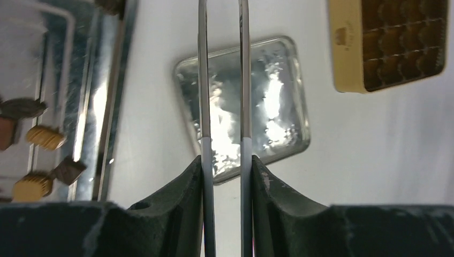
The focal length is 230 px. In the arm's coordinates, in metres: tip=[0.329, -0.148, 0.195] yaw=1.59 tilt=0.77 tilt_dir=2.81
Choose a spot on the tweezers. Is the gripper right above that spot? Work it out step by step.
Tweezers: at (209, 187)
Where the gripper would land: (187, 122)
Gap right in the picture ≈ -0.018 m (measured in the arm's xy plane; from this camera angle, the point appears right of the landing spot)
Gap up in the picture ≈ -0.008 m
Picture right, in the arm's axes = (cos(yaw), sin(yaw)) = (cos(1.59), sin(1.59)) = (-0.019, 1.000)
Picture up, in the arm's axes = (-sin(yaw), cos(yaw)) = (-1.000, -0.019)
Move = gap right × picture right + gap up × picture up = -0.018 × (-0.019, 1.000) + (-0.008) × (-1.000, -0.019) = (0.008, -0.018) m
Goal = tip + move = (0.329, -0.148) + (0.008, -0.018) = (0.337, -0.166) m
Length of the move = √(0.008² + (-0.018)²) = 0.01970 m
Lined up (within 0.02 m)? 0.01970 < 0.02, so yes
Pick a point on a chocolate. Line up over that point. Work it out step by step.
Chocolate: at (19, 108)
Where the gripper would land: (187, 122)
Gap right in the picture ≈ -0.181 m
Gap up in the picture ≈ 0.026 m
Picture right, in the arm's axes = (cos(yaw), sin(yaw)) = (cos(1.59), sin(1.59)) = (-0.019, 1.000)
Picture up, in the arm's axes = (-sin(yaw), cos(yaw)) = (-1.000, -0.019)
Move = gap right × picture right + gap up × picture up = -0.181 × (-0.019, 1.000) + 0.026 × (-1.000, -0.019) = (-0.023, -0.181) m
Goal = tip + move = (0.329, -0.148) + (-0.023, -0.181) = (0.306, -0.329) m
Length of the move = √((-0.023)² + (-0.181)²) = 0.182 m
Lined up before the move (within 0.02 m)? 0.182 ≥ 0.02, so no
